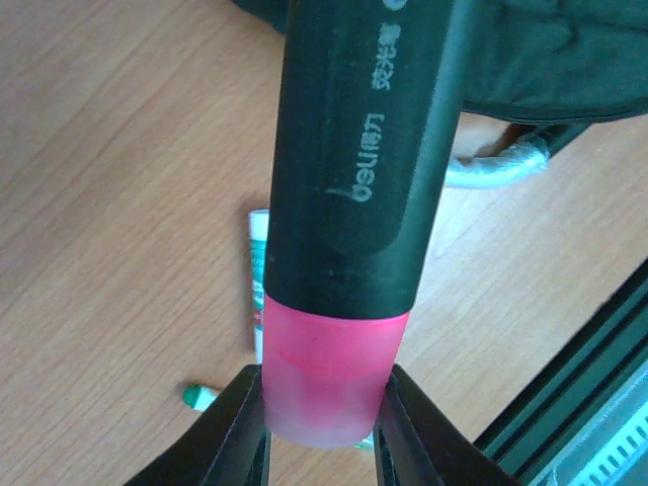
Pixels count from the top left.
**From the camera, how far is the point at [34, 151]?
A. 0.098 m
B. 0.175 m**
B

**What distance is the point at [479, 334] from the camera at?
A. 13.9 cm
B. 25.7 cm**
B

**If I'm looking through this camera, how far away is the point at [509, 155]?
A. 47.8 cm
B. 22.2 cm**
B

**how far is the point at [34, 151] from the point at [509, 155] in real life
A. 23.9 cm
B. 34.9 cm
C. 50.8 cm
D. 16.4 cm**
A

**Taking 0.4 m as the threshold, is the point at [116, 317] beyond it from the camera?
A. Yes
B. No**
B

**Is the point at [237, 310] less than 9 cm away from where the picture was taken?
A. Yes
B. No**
B

